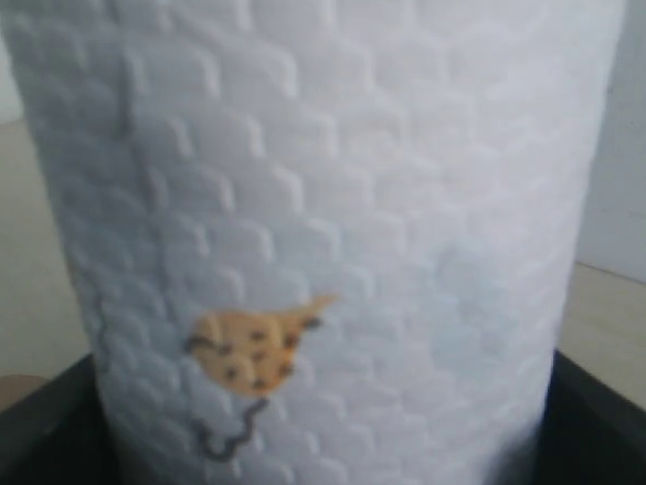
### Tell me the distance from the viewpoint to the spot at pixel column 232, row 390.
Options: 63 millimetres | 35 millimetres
63 millimetres

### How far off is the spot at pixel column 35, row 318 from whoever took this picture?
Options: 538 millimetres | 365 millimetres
365 millimetres

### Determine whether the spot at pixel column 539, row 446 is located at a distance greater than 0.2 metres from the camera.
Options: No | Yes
No

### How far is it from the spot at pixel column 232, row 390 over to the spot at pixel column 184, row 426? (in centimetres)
1.0 centimetres

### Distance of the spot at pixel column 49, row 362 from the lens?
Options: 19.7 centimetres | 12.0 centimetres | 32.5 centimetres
32.5 centimetres

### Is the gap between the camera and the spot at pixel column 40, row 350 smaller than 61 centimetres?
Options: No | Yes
Yes

